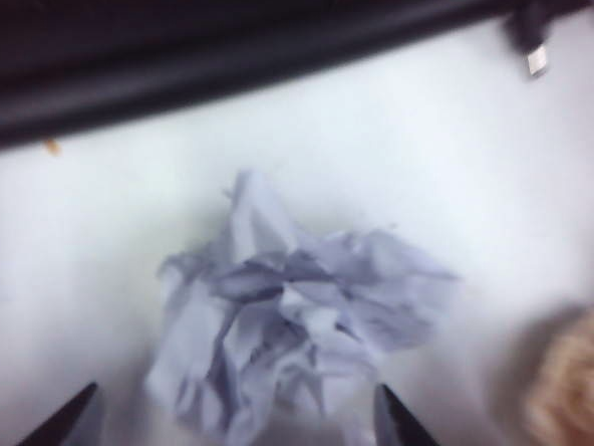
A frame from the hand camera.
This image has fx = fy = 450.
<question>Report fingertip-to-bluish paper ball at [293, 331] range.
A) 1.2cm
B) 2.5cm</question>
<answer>B) 2.5cm</answer>
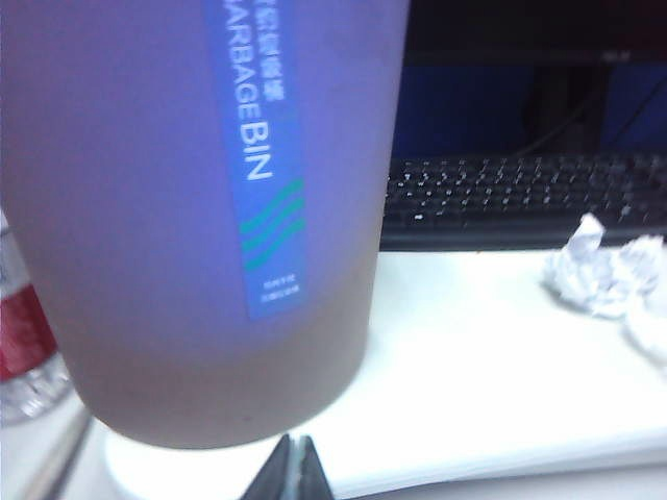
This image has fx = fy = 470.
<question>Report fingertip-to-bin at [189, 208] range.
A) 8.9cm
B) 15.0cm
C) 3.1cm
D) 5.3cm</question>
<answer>A) 8.9cm</answer>
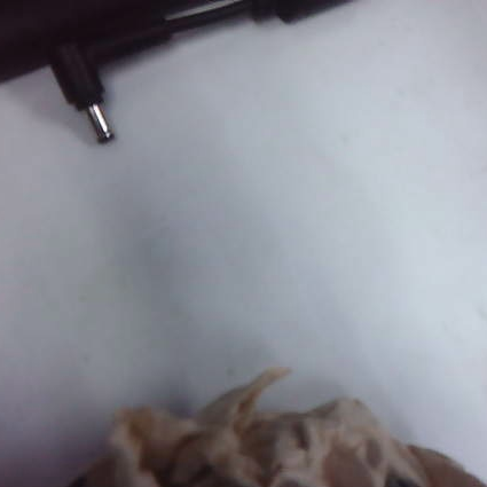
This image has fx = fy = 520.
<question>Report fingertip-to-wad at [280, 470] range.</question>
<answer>1.3cm.</answer>
